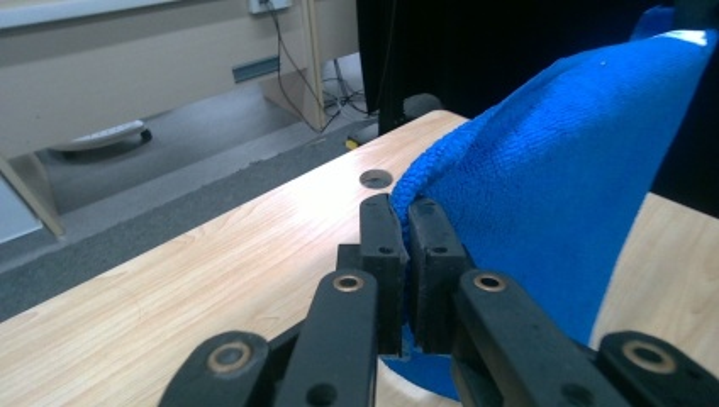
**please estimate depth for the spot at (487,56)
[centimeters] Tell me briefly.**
Along the camera's viewing axis, the spot at (487,56) is 145.4 centimeters out.

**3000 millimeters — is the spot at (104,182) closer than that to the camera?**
Yes

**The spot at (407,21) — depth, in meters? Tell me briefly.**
The camera is separated from the spot at (407,21) by 1.469 meters.

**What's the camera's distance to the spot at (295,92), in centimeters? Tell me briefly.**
The spot at (295,92) sits 184.4 centimeters from the camera.

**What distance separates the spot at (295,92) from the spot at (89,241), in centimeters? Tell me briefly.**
The estimated distance from the spot at (89,241) to the spot at (295,92) is 109.2 centimeters.

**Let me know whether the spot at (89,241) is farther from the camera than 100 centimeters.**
Yes

